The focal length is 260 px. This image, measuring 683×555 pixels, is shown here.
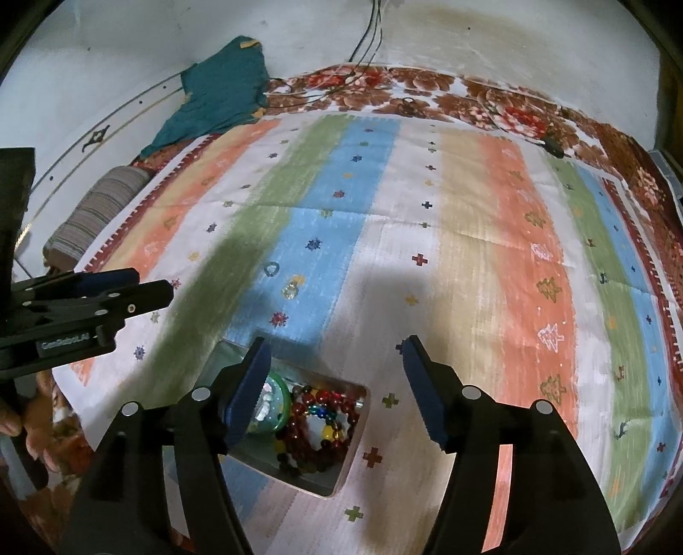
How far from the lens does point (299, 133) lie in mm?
564

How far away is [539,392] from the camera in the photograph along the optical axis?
0.662 feet

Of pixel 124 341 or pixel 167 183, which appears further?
pixel 167 183

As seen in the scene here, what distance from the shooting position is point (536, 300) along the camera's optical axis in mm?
263

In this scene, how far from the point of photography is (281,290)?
316 mm

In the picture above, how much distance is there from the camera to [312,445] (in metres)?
0.207

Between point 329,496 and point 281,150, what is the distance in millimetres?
595

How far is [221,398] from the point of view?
7.5 centimetres

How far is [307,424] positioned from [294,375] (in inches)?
2.06

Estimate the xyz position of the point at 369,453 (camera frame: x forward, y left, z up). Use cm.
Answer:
(19.7, -2.6, -15.5)

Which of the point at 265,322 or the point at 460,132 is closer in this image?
the point at 265,322

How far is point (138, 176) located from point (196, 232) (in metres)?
0.424

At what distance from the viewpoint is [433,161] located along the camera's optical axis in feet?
1.455

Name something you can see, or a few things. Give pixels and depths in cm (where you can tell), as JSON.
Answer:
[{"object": "floral bedspread", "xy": [469, 98], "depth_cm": 59.1}, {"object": "green bangle", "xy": [280, 394]}, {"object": "small metal tin", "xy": [348, 462]}, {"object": "small ring", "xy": [270, 268]}]

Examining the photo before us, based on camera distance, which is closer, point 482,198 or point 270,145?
point 482,198

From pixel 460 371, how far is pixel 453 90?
0.821 m

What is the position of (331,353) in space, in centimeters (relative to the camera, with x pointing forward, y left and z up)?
(26.4, 1.0, -7.7)

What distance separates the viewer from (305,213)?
1.284 feet
